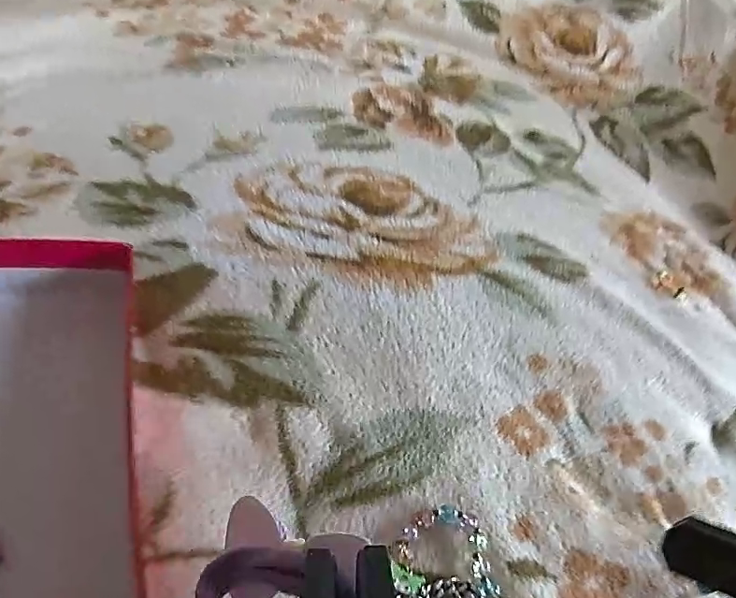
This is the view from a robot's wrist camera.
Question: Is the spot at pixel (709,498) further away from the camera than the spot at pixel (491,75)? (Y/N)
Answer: N

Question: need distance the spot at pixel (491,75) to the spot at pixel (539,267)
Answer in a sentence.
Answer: They're about 28.9 cm apart.

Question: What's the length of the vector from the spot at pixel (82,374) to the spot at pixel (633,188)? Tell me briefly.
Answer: Approximately 51.3 cm.

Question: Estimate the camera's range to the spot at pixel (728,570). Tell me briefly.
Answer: Depth: 14.6 cm.

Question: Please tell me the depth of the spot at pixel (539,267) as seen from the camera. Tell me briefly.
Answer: Depth: 34.1 cm.

